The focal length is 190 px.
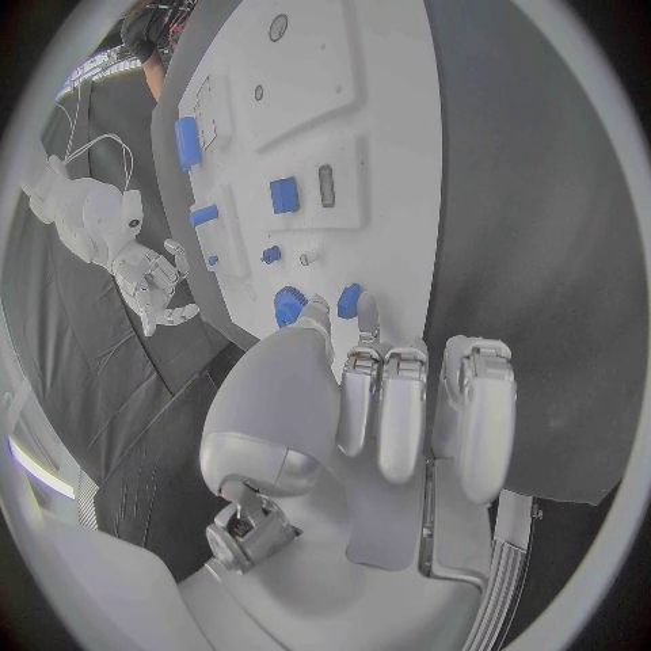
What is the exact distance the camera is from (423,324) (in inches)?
5.31

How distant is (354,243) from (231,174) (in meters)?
0.181

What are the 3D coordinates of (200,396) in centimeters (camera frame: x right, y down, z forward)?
(-79.5, 34.9, 94.6)

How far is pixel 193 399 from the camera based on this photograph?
934 millimetres

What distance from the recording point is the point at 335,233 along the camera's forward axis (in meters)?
0.146

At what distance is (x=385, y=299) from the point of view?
0.146m

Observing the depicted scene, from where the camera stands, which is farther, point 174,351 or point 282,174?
point 174,351

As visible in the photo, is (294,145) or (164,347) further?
(164,347)

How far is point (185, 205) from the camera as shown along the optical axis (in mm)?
322

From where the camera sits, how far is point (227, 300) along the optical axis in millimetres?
355

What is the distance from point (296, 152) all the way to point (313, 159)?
0.020 metres

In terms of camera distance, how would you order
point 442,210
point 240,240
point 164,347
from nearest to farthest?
point 442,210
point 240,240
point 164,347

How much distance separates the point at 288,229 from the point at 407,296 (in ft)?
0.407

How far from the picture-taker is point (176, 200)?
0.346 metres

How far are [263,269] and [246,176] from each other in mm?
95

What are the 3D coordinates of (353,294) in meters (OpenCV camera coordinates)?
(0.020, -0.021, 0.147)

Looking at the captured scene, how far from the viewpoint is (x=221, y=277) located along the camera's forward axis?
1.062 ft

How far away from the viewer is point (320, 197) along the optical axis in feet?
0.422

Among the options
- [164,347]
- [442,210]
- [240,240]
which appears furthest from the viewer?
[164,347]

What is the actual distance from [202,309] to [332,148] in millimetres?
632

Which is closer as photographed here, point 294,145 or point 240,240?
point 294,145

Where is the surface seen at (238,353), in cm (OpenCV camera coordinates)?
(-61.9, 14.6, 116.8)

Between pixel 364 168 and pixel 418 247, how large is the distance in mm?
58
